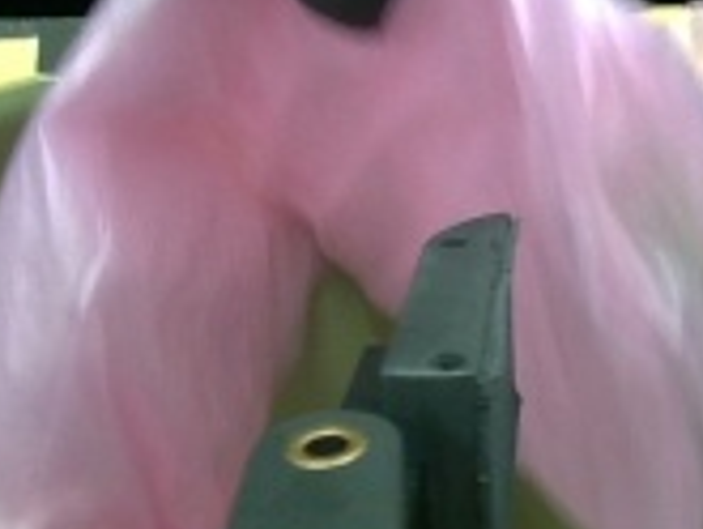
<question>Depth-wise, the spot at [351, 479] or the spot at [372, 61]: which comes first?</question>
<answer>the spot at [351, 479]</answer>
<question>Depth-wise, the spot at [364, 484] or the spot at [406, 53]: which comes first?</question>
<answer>the spot at [364, 484]</answer>
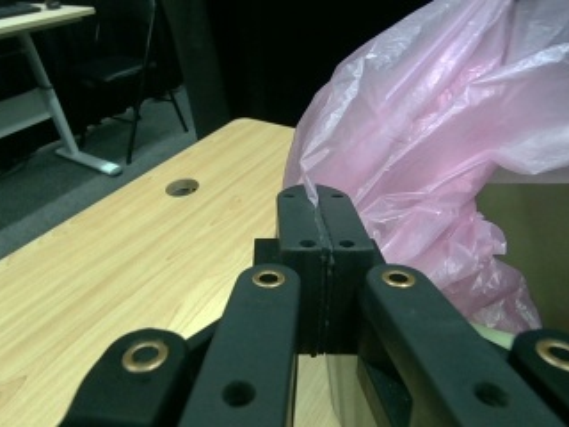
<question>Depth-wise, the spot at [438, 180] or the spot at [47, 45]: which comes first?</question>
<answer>the spot at [438, 180]</answer>
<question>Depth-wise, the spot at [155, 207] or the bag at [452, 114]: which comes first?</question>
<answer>the bag at [452, 114]</answer>
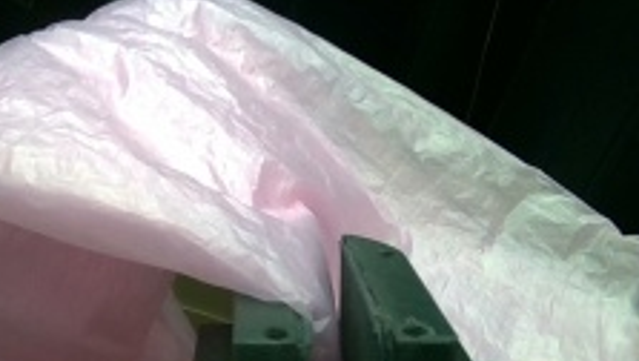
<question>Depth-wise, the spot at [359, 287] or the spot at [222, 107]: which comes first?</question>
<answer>the spot at [359, 287]</answer>
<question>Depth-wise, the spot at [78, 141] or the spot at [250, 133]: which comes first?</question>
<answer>the spot at [78, 141]</answer>
